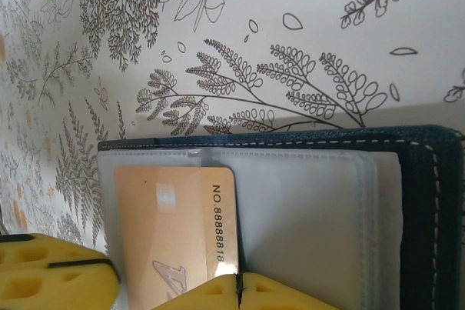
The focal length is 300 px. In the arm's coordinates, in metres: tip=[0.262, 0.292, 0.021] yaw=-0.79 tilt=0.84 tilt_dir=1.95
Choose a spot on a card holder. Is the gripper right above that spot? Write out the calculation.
Card holder: pixel (428, 150)
Where the gripper would land: (257, 279)
Offset right in the image ≈ 0.046 m
Offset up in the image ≈ 0.044 m
Image right, in the arm's axes = (cos(yaw), sin(yaw)) = (cos(-0.79), sin(-0.79)) = (0.704, -0.710)
Image up, in the arm's axes = (-sin(yaw), cos(yaw)) = (0.710, 0.704)
Move = offset right × image right + offset up × image up = 0.046 × (0.704, -0.710) + 0.044 × (0.710, 0.704) = (0.064, -0.002) m
Target = tip + move = (0.262, 0.292) + (0.064, -0.002) = (0.326, 0.290) m
Length of the move = √(0.064² + (-0.002)²) = 0.064 m
Lined up (within 0.02 m)? 0.064 ≥ 0.02, so no
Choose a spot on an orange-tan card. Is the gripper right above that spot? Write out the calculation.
Orange-tan card: pixel (177, 211)
Where the gripper would land: (257, 279)
Offset right in the image ≈ -0.030 m
Offset up in the image ≈ 0.019 m
Image right, in the arm's axes = (cos(yaw), sin(yaw)) = (cos(-0.79), sin(-0.79)) = (0.704, -0.710)
Image up, in the arm's axes = (-sin(yaw), cos(yaw)) = (0.710, 0.704)
Move = offset right × image right + offset up × image up = -0.030 × (0.704, -0.710) + 0.019 × (0.710, 0.704) = (-0.008, 0.035) m
Target = tip + move = (0.262, 0.292) + (-0.008, 0.035) = (0.254, 0.327) m
Length of the move = √((-0.008)² + 0.035²) = 0.036 m
Lined up (within 0.02 m)? 0.036 ≥ 0.02, so no
